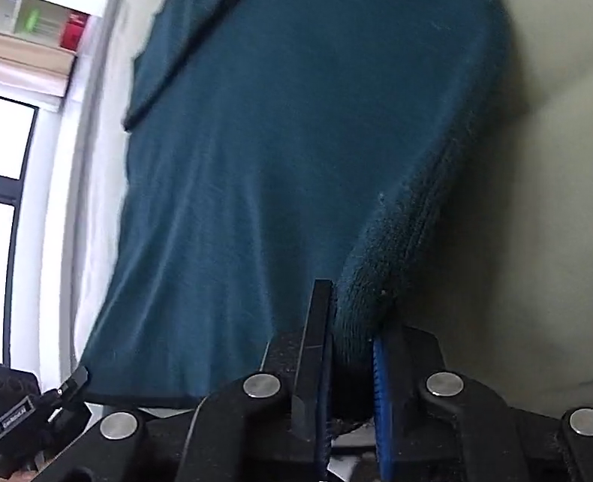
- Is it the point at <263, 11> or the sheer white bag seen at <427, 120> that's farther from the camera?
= Not found
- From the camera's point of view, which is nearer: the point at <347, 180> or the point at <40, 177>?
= point at <347, 180>
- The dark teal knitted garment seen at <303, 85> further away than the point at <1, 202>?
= No
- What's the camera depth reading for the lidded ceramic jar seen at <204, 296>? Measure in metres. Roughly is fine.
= Not in frame
